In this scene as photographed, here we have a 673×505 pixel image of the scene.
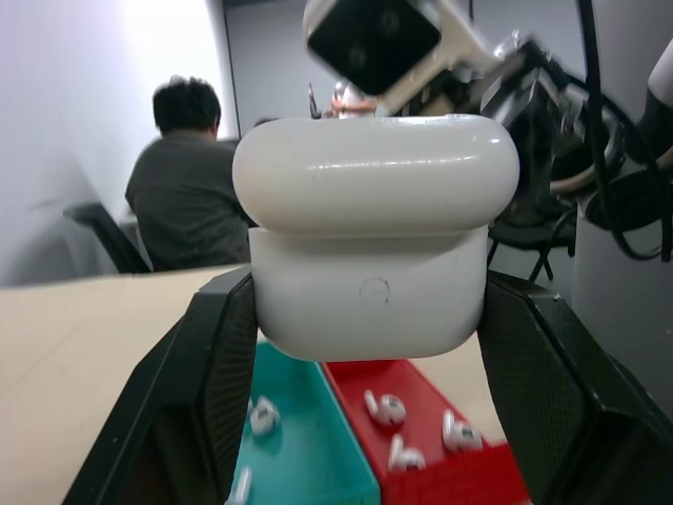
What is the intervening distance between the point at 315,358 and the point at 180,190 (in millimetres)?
951

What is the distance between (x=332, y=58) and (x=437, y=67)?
0.145 ft

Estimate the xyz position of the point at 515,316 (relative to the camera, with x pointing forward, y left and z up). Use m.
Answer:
(0.079, -0.036, -0.012)

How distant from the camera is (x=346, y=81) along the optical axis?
0.18m

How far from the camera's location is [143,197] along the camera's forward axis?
95.6 cm

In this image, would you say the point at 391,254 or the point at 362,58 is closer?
the point at 391,254

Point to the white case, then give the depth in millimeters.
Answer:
(373,235), 82 millimeters

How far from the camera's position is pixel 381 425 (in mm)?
284

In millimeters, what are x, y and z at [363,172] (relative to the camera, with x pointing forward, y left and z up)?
(76, -6, 15)

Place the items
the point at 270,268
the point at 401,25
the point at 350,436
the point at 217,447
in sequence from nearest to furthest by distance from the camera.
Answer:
the point at 217,447, the point at 270,268, the point at 401,25, the point at 350,436

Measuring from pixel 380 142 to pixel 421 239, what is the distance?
0.071 feet

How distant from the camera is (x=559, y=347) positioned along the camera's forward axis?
2.51 inches

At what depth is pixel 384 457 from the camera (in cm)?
25.4

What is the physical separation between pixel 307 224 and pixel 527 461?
59 millimetres

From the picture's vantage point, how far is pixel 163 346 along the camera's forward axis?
0.222 feet

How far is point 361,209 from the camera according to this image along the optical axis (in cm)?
7.7

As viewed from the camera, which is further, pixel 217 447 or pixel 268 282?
pixel 268 282

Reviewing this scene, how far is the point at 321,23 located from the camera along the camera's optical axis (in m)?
0.16
